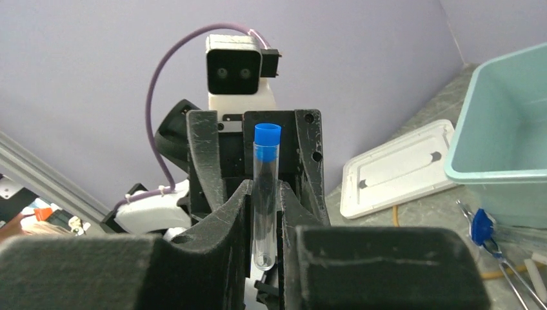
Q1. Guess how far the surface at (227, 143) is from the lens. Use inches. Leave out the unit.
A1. 8.6

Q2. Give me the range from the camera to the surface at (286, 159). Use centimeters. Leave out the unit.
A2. 22.0

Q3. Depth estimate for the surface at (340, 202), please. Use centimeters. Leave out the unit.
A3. 71.4

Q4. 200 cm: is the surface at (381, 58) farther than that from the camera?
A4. no

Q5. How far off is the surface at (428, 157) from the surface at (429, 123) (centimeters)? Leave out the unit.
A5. 14.0

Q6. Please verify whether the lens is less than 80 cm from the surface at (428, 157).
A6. yes

